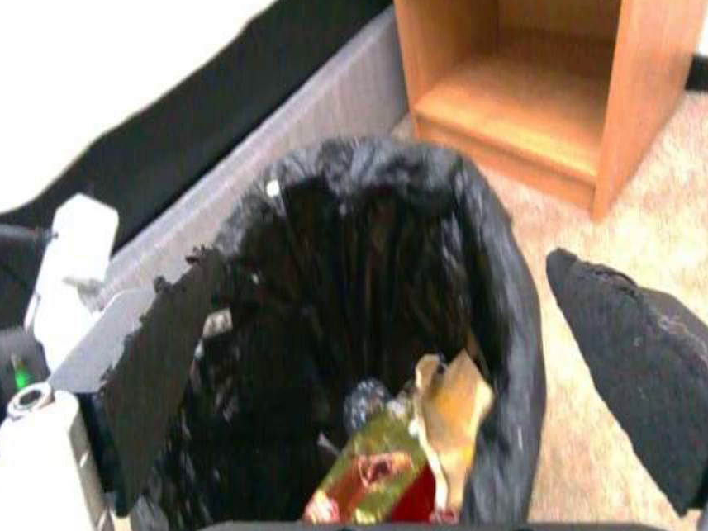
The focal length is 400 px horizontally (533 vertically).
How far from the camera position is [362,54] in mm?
797

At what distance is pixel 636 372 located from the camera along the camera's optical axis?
0.089 m

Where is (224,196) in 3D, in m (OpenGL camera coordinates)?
(-0.213, 0.085, -0.664)

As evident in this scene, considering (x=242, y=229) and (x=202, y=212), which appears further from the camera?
(x=202, y=212)

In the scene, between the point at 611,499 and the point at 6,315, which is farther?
the point at 6,315

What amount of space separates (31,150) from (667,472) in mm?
593

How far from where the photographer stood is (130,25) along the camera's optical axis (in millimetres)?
478

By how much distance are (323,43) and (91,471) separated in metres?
0.776

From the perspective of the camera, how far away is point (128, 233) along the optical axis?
619 millimetres

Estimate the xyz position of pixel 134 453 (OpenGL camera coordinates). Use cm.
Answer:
(-4.4, -2.8, -8.0)

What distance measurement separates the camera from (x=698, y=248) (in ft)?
1.857

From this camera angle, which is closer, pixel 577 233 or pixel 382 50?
pixel 577 233

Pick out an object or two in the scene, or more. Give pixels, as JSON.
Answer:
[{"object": "trash bin", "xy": [500, 312]}]

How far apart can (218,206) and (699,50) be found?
856 mm

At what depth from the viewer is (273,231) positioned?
1.103 ft

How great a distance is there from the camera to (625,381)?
0.092 metres

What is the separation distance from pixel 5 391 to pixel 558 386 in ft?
1.790

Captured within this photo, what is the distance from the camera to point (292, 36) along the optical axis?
0.711m
